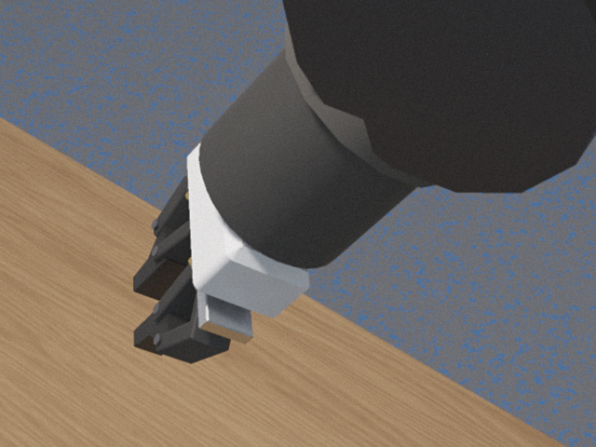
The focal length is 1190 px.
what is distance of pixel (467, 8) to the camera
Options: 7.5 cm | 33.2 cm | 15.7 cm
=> 33.2 cm
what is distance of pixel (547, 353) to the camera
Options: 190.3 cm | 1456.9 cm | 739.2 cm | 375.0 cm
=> 190.3 cm
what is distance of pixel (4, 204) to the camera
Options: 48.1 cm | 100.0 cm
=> 100.0 cm
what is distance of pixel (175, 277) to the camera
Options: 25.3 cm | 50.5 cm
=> 50.5 cm
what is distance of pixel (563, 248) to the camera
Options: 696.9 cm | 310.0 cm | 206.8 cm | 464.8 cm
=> 206.8 cm
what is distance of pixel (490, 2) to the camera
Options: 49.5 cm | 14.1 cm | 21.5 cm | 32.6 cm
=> 32.6 cm
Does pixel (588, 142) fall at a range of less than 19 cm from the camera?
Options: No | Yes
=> No
